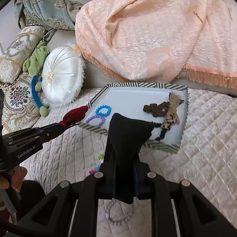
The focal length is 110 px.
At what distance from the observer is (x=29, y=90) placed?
0.594 m

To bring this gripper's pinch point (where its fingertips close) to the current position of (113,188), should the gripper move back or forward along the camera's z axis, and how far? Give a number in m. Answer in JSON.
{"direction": "back", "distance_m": 0.062}

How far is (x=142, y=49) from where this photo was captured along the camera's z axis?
35.5cm

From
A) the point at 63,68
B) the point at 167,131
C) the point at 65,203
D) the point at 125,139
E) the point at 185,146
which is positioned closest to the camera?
the point at 65,203

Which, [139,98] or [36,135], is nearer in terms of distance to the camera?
[36,135]

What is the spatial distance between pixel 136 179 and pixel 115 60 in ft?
1.343

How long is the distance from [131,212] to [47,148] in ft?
1.214

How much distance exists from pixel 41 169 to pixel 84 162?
19.4 cm

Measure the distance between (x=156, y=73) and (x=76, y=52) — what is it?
0.415 m

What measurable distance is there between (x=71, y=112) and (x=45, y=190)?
26.1 centimetres

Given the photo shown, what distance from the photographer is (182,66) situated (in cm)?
29.3

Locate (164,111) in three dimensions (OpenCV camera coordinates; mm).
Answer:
(127, -22, 295)

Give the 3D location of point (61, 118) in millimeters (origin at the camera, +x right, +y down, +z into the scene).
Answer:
(-275, -6, 490)

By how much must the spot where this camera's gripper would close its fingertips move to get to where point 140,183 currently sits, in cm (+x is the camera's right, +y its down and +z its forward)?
(0.9, 0.1, -6.1)

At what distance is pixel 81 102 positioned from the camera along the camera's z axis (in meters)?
0.523

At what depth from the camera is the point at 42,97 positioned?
25.32 inches

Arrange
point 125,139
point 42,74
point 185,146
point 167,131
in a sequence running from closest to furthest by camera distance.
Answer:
point 125,139, point 185,146, point 167,131, point 42,74

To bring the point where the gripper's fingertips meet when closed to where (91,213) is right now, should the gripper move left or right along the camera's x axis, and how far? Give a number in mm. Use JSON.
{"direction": "left", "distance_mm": 20}

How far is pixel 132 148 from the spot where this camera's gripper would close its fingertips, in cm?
1.9

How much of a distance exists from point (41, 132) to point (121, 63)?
0.359 m

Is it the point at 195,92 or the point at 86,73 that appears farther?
the point at 86,73

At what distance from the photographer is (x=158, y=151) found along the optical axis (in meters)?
0.228

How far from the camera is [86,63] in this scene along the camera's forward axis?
52.8 centimetres

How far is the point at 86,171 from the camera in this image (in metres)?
0.245

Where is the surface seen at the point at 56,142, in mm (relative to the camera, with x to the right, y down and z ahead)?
(-234, 88, 367)

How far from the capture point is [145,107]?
31.0 cm

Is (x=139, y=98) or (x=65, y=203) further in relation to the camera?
(x=139, y=98)
